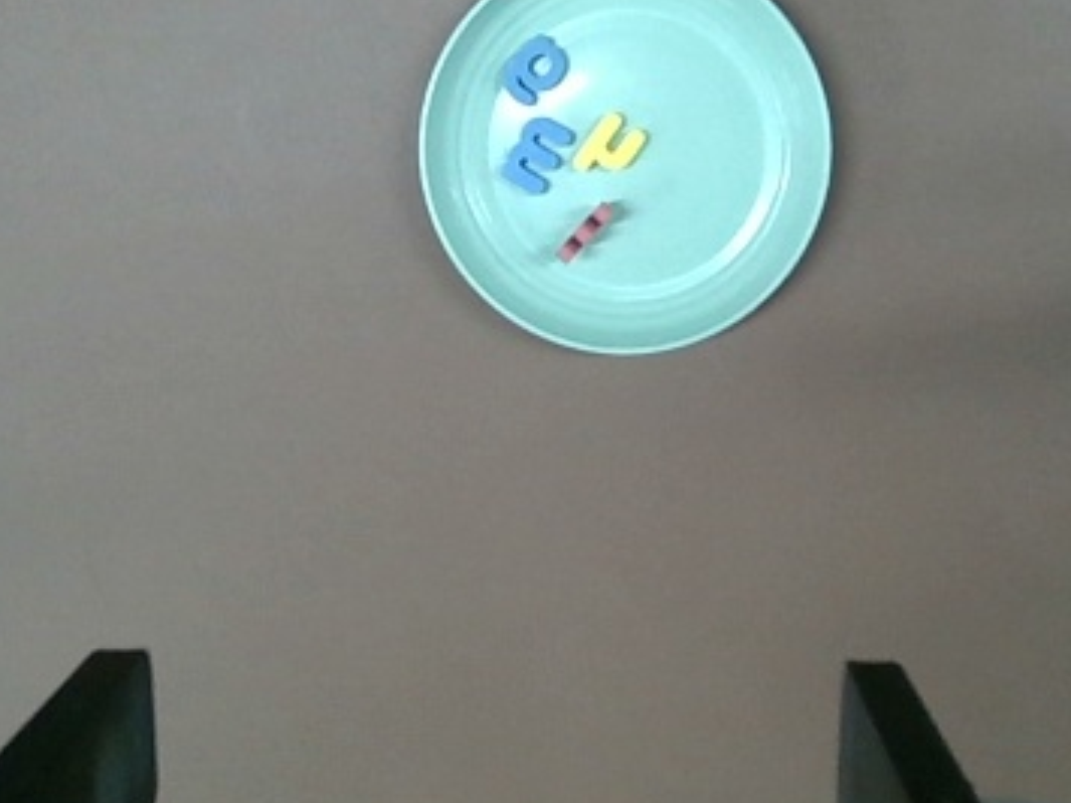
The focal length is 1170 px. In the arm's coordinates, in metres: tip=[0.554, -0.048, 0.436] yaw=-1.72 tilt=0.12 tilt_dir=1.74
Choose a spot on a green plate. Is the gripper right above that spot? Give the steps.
Green plate: pixel (731, 188)
Spot straight below the gripper: (650, 291)
Gap right in the image ≈ 0.040 m
Gap up in the image ≈ 0.050 m
Image right, in the arm's axes = (cos(yaw), sin(yaw)) = (cos(-1.72), sin(-1.72)) = (-0.149, -0.989)
Image up, in the arm's axes = (-sin(yaw), cos(yaw)) = (0.989, -0.149)
Move = gap right × image right + gap up × image up = 0.040 × (-0.149, -0.989) + 0.050 × (0.989, -0.149) = (0.043, -0.047) m
Goal = tip + move = (0.554, -0.048) + (0.043, -0.047) = (0.597, -0.095) m
Length of the move = √(0.043² + (-0.047)²) = 0.064 m
Lined up (within 0.02 m)? 0.064 ≥ 0.02, so no
